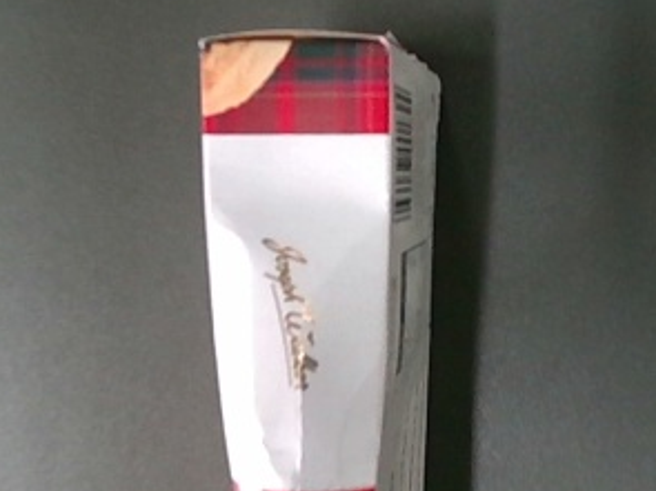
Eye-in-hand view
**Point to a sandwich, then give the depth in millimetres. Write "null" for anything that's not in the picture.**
null

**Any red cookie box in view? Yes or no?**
yes

